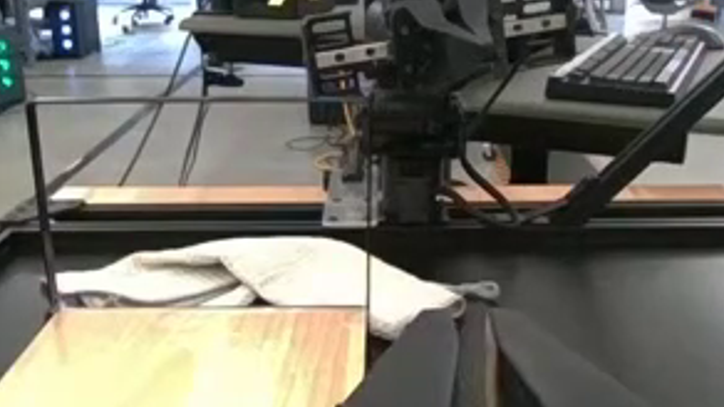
(1) Which has the larger depth value, point 611,251 or point 1,6?
Solution: point 1,6
(2) depth of point 437,383
Measure in centimeters. Number only.
Solution: 8.0
(3) Guess how far point 606,249 is from the lens. Measure in centimeters. Number only.
Solution: 70.4
